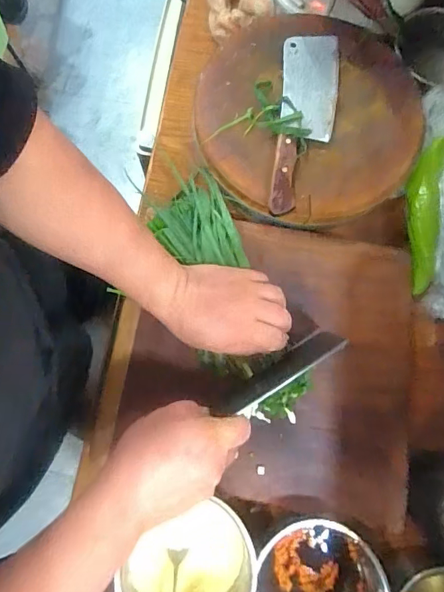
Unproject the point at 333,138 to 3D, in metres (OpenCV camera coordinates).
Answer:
(0.146, -0.209, 0.539)

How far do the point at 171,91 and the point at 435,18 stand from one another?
1.321 ft

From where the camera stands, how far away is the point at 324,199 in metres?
0.53

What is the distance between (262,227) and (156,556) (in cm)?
37.7

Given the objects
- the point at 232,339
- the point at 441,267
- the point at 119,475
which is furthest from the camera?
the point at 441,267

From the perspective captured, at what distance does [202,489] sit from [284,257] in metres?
0.27

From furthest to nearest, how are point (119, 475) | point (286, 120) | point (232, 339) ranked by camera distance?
1. point (286, 120)
2. point (232, 339)
3. point (119, 475)

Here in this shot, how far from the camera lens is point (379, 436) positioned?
542 mm

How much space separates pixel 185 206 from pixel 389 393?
1.069 feet

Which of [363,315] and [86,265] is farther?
[363,315]

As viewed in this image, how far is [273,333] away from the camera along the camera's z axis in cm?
47.7

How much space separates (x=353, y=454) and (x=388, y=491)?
0.05 meters

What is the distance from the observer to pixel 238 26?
585 mm

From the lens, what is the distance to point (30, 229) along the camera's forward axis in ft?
1.21

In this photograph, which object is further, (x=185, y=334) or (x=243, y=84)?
(x=243, y=84)

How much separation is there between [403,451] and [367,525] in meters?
0.09

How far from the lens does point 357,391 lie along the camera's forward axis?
0.55m

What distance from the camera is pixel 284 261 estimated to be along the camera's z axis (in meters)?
0.56

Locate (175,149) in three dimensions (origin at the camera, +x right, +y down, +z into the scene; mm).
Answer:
(-69, -218, 604)

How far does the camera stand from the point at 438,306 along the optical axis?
578mm

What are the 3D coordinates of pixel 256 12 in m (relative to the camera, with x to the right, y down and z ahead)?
(0.054, -0.428, 0.576)

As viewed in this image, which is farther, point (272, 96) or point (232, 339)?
point (272, 96)

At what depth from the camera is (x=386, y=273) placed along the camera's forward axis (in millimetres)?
558
